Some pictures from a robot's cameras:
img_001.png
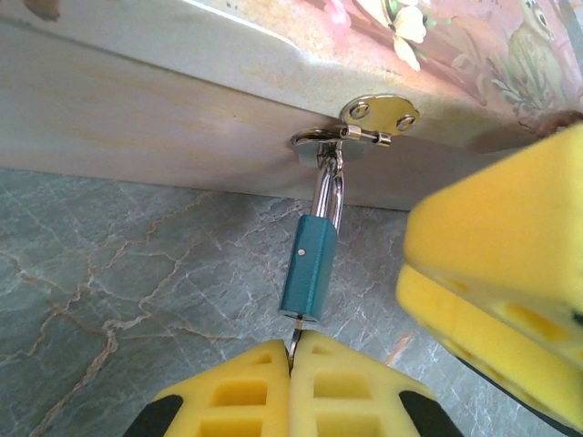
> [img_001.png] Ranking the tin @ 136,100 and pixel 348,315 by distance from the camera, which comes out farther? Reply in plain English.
Of the tin @ 136,100 and pixel 348,315, the one farther from the camera is pixel 348,315.
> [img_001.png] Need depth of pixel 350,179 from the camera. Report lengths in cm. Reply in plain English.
The distance from the camera to pixel 350,179 comes out to 14.4 centimetres.
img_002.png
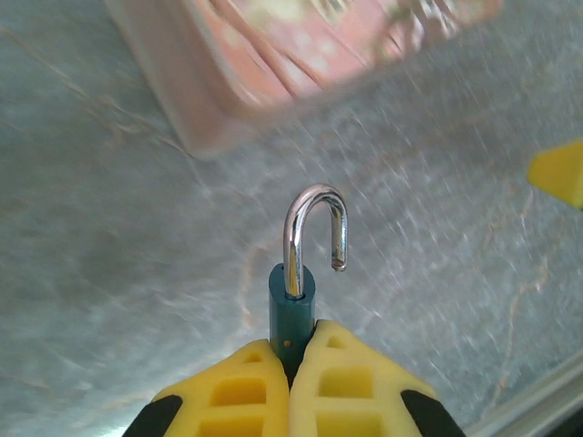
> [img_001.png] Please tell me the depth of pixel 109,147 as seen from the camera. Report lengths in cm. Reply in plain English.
The distance between the lens and pixel 109,147 is 10.3 centimetres.
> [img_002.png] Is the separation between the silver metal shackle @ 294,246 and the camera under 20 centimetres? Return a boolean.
True
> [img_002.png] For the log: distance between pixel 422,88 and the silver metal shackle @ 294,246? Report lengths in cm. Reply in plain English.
The silver metal shackle @ 294,246 lies at a distance from pixel 422,88 of about 25.6 centimetres.
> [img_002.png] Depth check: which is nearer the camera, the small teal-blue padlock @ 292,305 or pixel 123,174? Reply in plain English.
Out of the small teal-blue padlock @ 292,305 and pixel 123,174, closest to the camera is the small teal-blue padlock @ 292,305.
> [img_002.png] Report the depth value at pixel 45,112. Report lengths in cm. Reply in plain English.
Pixel 45,112 lies at roughly 16.6 centimetres from the camera.
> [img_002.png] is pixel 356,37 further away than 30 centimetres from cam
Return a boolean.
False
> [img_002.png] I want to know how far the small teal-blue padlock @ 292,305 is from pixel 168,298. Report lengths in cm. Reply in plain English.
The small teal-blue padlock @ 292,305 and pixel 168,298 sit about 12.3 centimetres from each other.
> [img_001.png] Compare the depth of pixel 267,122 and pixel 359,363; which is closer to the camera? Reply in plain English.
Comparing pixel 267,122 and pixel 359,363, the smaller distance from the camera belongs to pixel 359,363.
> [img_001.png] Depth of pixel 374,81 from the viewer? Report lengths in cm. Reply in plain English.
Looking through the camera, pixel 374,81 is about 7.7 centimetres away.
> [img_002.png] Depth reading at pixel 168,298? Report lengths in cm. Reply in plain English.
The distance from the camera to pixel 168,298 comes out to 18.3 centimetres.
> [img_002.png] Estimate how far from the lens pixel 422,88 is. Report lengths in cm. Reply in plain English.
The camera depth at pixel 422,88 is 28.3 centimetres.
